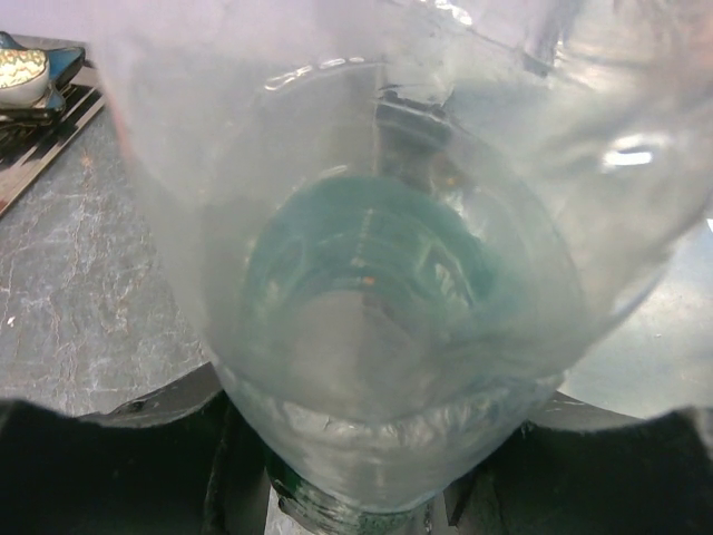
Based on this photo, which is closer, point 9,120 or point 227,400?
point 227,400

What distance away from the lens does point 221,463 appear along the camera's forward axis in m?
0.080

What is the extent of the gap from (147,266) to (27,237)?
14.6 cm

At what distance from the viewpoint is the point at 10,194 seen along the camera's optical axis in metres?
0.517

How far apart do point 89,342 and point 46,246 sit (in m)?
0.142

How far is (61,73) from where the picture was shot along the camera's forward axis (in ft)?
2.000

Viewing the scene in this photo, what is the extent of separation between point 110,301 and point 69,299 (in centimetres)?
4.2

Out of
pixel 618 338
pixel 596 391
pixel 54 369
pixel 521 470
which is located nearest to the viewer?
pixel 521 470

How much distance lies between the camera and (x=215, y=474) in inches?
3.02

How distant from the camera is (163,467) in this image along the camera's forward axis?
60 mm

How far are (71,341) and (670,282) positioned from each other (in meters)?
0.676

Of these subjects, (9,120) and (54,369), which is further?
(9,120)

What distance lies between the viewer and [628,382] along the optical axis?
0.455 m

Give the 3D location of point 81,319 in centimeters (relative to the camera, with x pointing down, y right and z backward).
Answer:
(5.1, -28.7, -44.1)

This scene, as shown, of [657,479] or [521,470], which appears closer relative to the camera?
[657,479]

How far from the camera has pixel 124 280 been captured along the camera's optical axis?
0.470 meters

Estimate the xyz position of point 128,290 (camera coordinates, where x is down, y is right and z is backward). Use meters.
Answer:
(0.023, -0.250, -0.464)

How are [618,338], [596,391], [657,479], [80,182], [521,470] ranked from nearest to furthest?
[657,479] < [521,470] < [596,391] < [618,338] < [80,182]

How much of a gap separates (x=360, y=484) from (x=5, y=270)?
53.9cm

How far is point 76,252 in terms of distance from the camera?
484 mm

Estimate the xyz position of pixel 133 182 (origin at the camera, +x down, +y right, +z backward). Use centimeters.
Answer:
(-11.0, -29.0, -54.8)

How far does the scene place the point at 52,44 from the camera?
0.710 m

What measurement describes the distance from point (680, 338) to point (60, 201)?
0.744 m
